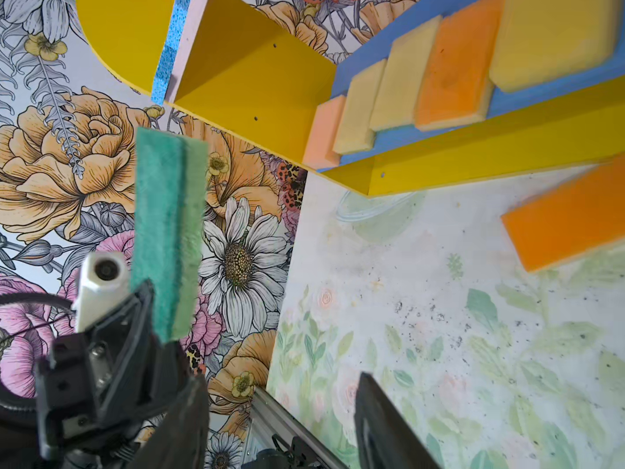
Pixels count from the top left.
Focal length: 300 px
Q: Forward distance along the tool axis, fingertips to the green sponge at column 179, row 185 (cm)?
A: About 9.3 centimetres
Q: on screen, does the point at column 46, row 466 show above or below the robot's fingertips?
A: Below
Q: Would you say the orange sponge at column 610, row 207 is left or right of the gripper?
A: Right
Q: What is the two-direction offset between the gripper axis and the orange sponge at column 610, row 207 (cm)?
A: Right by 31.1 centimetres and down by 2.6 centimetres
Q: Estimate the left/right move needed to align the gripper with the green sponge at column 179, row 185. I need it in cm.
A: Left by 5.4 centimetres
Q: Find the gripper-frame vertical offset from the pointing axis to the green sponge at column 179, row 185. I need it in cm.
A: Up by 3.0 centimetres
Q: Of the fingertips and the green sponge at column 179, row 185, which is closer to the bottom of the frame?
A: The fingertips
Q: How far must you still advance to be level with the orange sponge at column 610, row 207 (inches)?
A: About 7.4 inches
